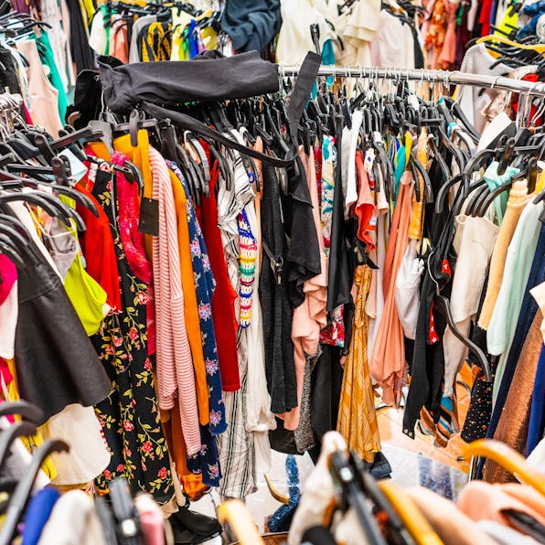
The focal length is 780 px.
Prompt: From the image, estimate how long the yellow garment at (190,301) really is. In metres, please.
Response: Approximately 0.76 m.

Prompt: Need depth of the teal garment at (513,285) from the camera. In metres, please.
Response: Approximately 2.13 m.

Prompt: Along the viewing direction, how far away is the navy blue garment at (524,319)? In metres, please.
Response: Approximately 2.11 m.

